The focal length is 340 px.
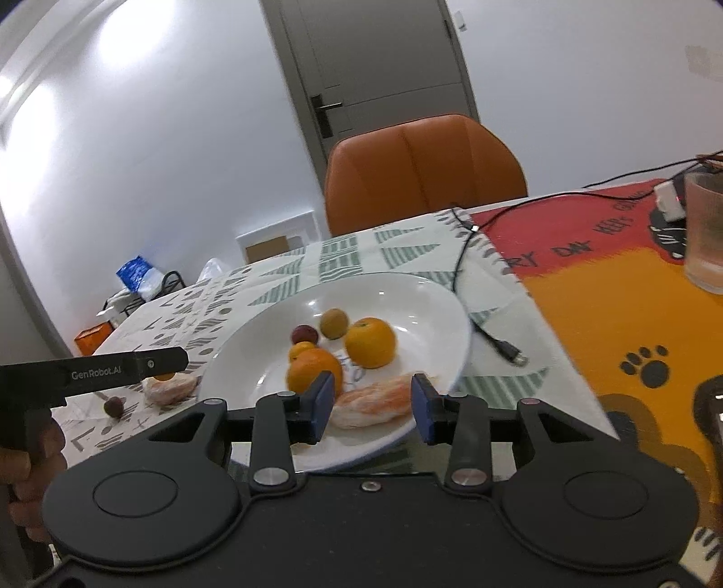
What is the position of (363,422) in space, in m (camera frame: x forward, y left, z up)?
(0.190, 0.005, -0.073)

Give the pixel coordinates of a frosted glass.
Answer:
(705, 235)

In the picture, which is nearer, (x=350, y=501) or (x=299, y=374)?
(x=350, y=501)

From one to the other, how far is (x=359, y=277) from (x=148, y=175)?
1.895 meters

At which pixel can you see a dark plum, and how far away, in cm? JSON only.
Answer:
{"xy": [114, 407], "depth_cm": 27.6}

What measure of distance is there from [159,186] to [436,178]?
64.36 inches

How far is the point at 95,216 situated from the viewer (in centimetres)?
160.2

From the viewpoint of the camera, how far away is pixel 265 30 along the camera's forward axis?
1.236 metres

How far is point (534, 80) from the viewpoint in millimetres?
888

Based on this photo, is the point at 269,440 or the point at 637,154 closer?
the point at 269,440

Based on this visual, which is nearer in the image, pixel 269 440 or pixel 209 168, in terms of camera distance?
pixel 269 440

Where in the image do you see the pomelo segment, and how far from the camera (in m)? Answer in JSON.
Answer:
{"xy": [374, 402], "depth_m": 0.193}

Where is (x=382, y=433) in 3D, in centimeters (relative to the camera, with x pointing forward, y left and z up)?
(18.9, -0.7, -7.9)

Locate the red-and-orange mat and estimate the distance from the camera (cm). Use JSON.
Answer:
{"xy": [609, 294], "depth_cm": 25.1}

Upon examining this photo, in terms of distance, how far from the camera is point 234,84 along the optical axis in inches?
53.84

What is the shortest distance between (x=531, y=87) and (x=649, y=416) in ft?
3.972

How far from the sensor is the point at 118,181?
1.525 metres

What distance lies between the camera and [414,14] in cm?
123.8

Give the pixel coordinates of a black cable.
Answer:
(492,341)

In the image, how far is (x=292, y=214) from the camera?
171.9 centimetres

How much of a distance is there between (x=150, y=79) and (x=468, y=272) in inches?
79.48

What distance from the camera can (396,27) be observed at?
1.274 m
